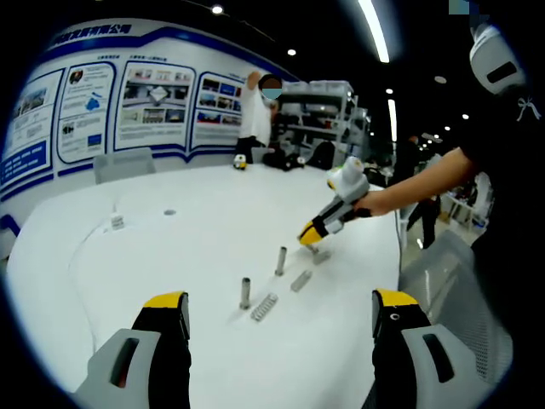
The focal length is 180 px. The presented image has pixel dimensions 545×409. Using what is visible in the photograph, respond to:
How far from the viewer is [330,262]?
0.374 metres

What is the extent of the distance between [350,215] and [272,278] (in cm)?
18.8

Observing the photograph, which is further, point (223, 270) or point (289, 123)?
point (289, 123)

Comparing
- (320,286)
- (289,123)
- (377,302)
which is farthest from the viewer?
(289,123)

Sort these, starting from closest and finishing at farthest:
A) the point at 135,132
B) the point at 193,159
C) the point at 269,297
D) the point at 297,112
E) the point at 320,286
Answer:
the point at 269,297
the point at 320,286
the point at 135,132
the point at 193,159
the point at 297,112

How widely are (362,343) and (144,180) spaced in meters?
1.024

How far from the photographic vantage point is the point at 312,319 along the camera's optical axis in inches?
9.15

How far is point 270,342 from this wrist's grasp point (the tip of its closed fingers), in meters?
0.138

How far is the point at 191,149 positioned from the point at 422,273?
8.263ft

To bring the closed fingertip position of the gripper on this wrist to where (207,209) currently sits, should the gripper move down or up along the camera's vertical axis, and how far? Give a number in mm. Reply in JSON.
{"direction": "up", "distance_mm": 56}

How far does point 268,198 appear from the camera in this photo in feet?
2.365

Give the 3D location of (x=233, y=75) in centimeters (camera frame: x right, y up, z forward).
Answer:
(-64.9, 196.6, 208.4)

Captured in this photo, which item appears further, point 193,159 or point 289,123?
point 289,123

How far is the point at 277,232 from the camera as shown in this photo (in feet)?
1.545

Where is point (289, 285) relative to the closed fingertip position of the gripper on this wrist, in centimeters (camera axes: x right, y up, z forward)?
(1.8, -7.7, 18.4)

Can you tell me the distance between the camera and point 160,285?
0.234 meters

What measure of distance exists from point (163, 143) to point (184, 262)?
2.083m

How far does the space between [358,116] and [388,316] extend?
3.708 m

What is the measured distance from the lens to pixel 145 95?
1.287m

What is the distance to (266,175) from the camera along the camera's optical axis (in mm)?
1107

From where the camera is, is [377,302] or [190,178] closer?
[377,302]

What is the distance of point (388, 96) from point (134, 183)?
16.759 feet

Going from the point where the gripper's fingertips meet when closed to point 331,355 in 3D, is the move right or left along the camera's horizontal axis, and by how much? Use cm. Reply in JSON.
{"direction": "right", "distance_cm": 6.8}

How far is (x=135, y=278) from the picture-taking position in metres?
0.225

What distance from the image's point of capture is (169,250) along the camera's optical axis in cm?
32.2

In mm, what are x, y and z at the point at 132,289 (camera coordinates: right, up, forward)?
(-239, -133, 202)

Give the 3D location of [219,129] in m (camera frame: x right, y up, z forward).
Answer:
(-0.845, 1.135, 2.343)
